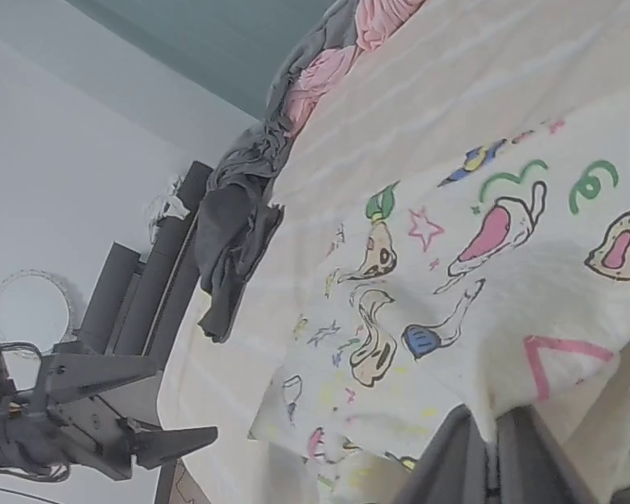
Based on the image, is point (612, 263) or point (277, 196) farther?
point (277, 196)

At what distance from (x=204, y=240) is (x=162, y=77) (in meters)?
2.22

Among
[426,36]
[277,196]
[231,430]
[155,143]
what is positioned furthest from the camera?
[155,143]

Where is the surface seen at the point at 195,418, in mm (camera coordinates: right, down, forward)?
(-200, 260, 679)

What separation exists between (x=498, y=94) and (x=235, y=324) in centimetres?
51.0

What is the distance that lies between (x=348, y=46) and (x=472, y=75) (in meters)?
0.44

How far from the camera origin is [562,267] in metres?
0.10

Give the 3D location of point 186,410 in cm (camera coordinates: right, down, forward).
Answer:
(-23.4, 27.4, 74.8)

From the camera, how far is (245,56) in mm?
2258

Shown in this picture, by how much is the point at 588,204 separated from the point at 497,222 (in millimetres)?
40

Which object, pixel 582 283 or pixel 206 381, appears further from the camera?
pixel 206 381

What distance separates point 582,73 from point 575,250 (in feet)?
0.51

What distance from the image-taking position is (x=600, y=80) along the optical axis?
175 mm

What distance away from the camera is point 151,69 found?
254.3cm

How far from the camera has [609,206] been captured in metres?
0.09

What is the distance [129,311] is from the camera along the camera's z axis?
8.010ft

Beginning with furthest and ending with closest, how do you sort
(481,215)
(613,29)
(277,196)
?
1. (277,196)
2. (613,29)
3. (481,215)

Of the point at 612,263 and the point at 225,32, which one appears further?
the point at 225,32

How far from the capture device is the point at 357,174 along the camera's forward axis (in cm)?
44.4

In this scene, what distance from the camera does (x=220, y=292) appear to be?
69.2 centimetres

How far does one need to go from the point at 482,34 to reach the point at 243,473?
1.627ft

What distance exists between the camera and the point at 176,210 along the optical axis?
8.442 feet

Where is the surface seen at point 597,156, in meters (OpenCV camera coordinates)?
(0.081, -0.027, 0.099)
